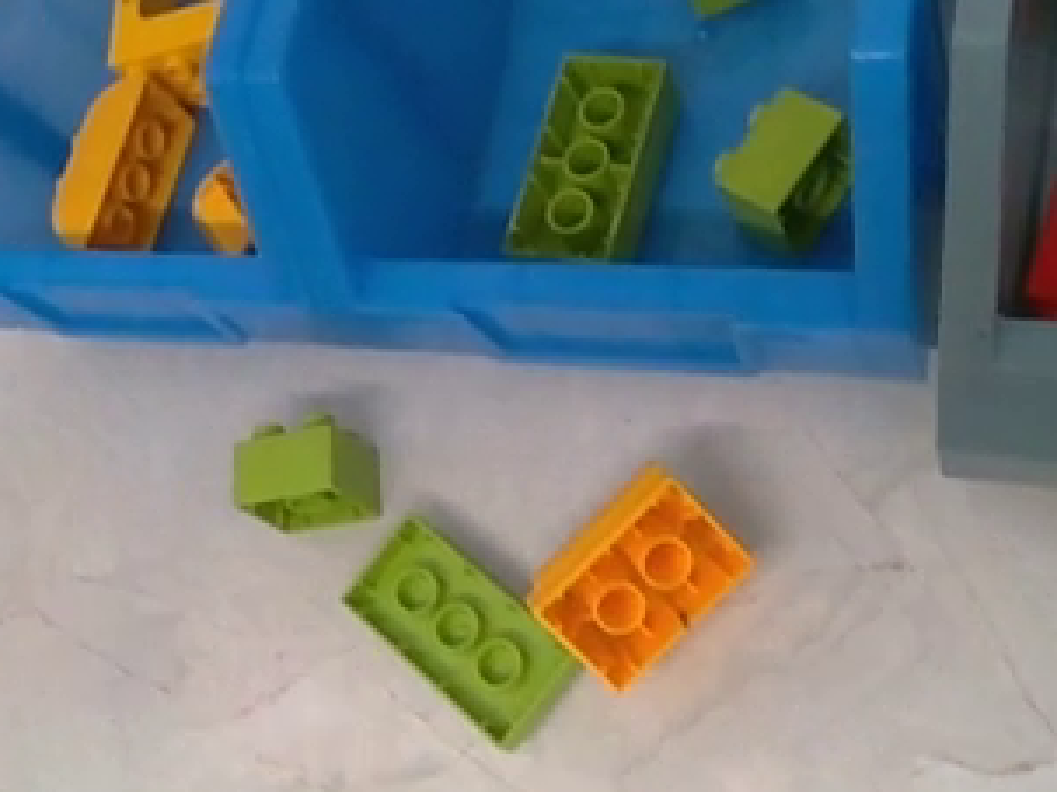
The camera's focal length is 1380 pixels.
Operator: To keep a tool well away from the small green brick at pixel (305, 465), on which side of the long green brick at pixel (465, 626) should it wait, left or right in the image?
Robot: right
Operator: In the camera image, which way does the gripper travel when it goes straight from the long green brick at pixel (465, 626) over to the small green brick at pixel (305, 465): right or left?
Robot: left
